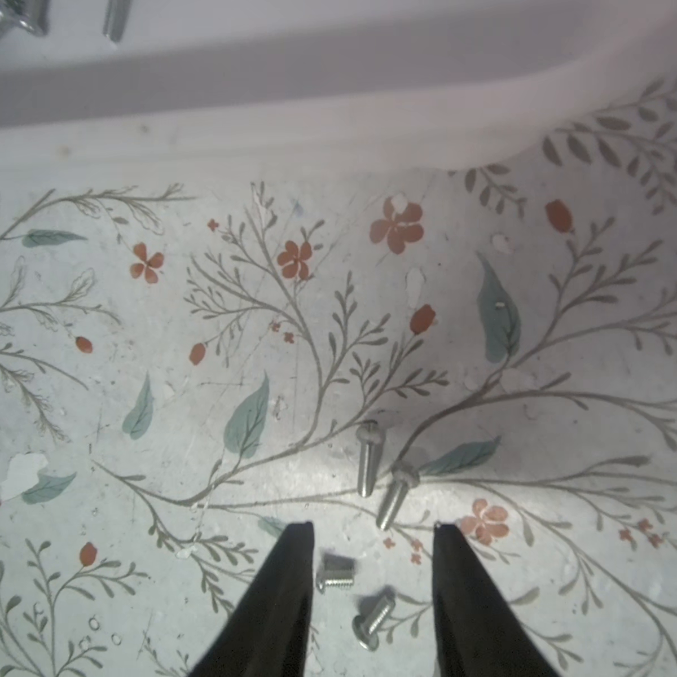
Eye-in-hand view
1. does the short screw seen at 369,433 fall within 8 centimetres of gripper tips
yes
